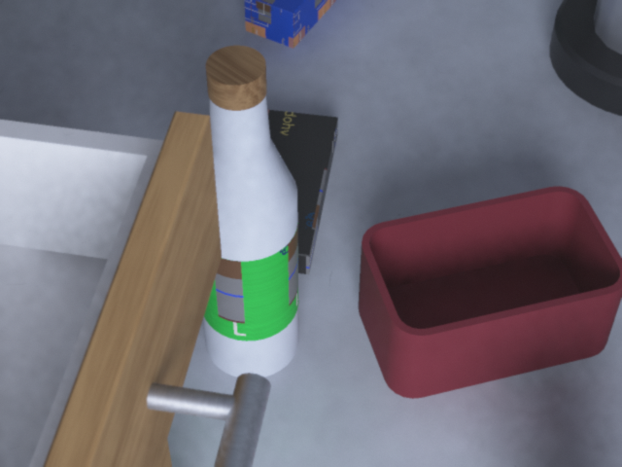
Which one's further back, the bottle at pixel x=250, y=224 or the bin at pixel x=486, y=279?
The bin.
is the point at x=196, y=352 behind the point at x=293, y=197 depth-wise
Yes.
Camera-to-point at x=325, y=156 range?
841 millimeters.
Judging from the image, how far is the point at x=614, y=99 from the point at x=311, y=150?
234 millimeters.
